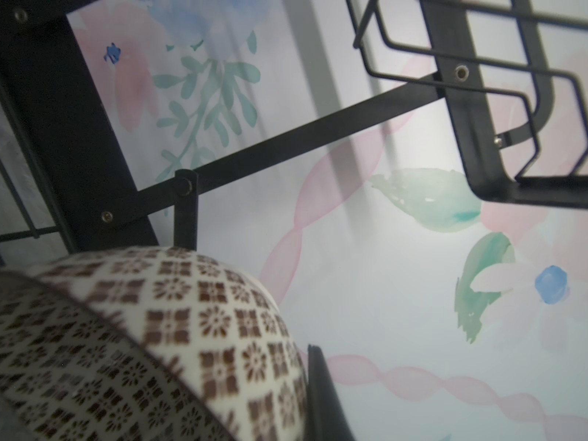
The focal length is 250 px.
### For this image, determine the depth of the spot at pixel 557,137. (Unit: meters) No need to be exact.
around 0.19 meters

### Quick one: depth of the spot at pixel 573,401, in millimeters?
around 214 millimeters

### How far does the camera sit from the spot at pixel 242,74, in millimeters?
around 181 millimeters

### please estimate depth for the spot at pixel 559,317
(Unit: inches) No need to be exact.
around 8 inches

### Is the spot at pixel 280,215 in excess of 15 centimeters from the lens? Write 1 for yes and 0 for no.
1

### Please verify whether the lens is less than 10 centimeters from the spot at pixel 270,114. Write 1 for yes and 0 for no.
0

